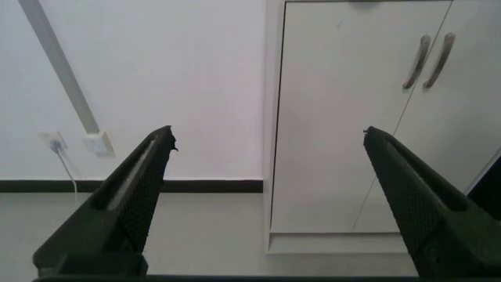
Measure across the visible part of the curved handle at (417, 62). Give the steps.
Real span ≈ 8.2 cm
Edge pixels: (408, 87), (428, 35)
Apparent span = √((428 − 408)² + (87 − 35)²) = 56 px
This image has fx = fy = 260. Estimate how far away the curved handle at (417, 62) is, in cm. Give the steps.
Depth = focal length × real span ÷ apparent span = 260 × 8.2 ÷ 56 = 38.1 cm
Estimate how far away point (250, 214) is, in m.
0.885
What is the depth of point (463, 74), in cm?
41.4
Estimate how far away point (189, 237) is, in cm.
82.8
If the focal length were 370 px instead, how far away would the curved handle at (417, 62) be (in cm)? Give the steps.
Depth = focal length × real span ÷ apparent span = 370 × 8.2 ÷ 56 = 54.2 cm
